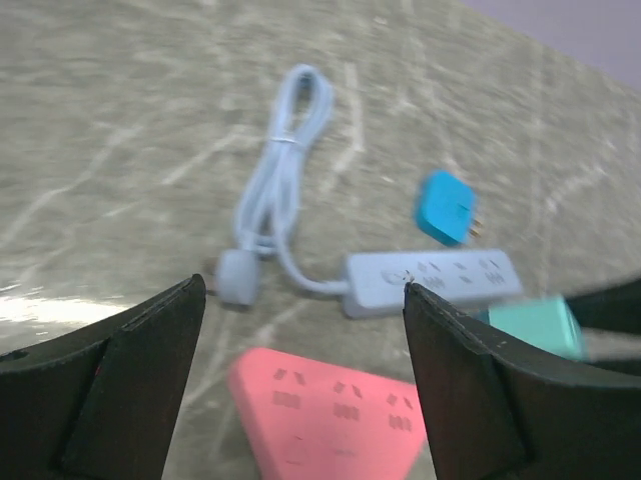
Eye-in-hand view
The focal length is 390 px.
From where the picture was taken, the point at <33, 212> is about 24.2 cm away.
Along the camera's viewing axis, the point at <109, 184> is 26.5 cm out.
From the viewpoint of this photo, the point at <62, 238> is 24.4 cm away.
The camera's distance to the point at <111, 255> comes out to 25.3 cm.
